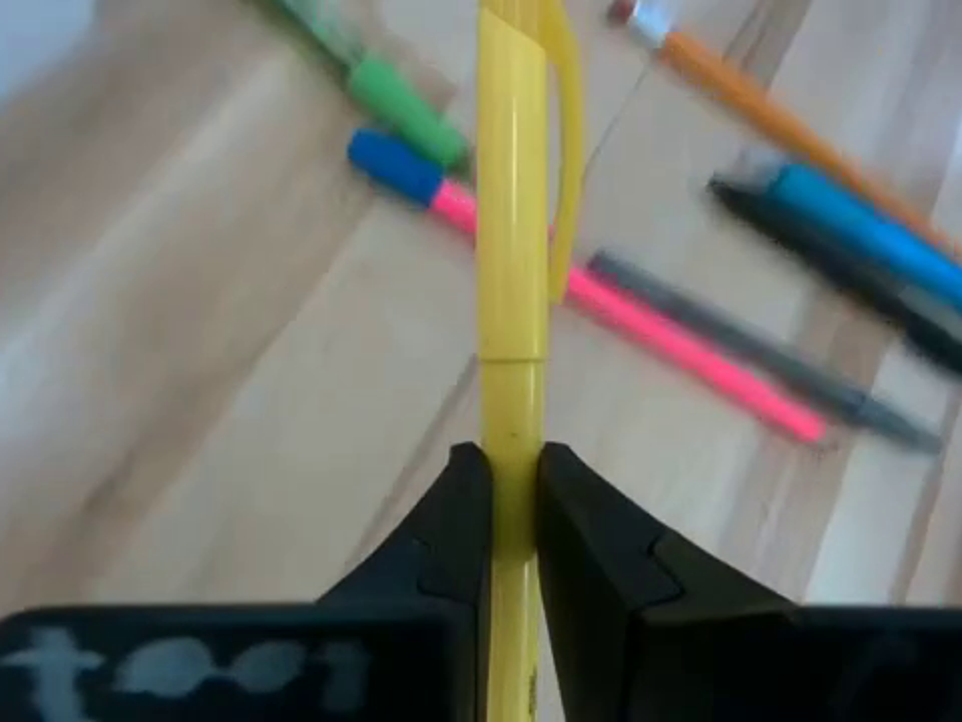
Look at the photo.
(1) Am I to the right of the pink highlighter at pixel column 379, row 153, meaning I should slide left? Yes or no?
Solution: Yes.
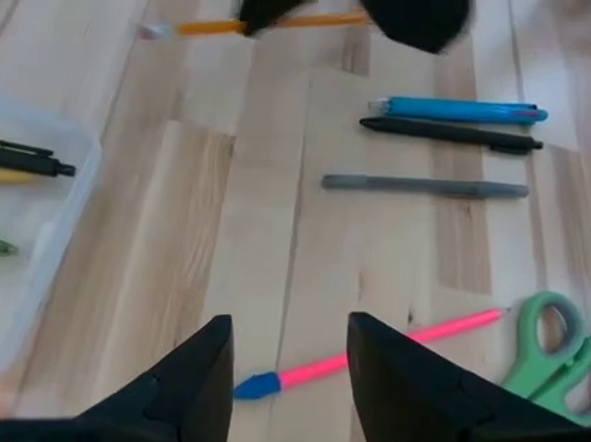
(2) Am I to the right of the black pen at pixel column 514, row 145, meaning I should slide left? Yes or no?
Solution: No.
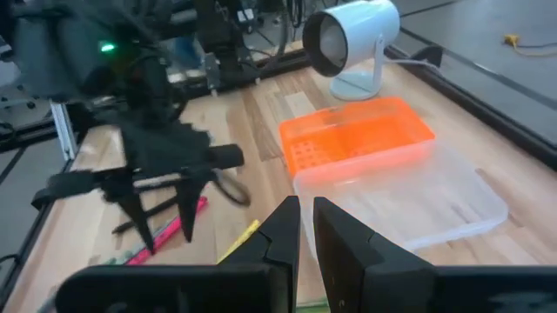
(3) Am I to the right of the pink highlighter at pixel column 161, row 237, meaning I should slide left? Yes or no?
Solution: Yes.
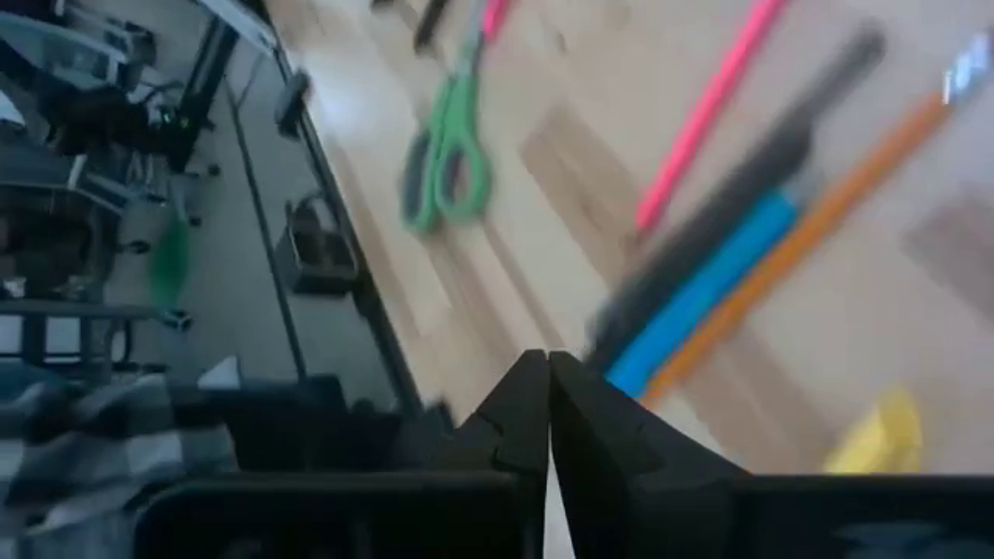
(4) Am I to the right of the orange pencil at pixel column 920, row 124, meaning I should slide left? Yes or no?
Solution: No.
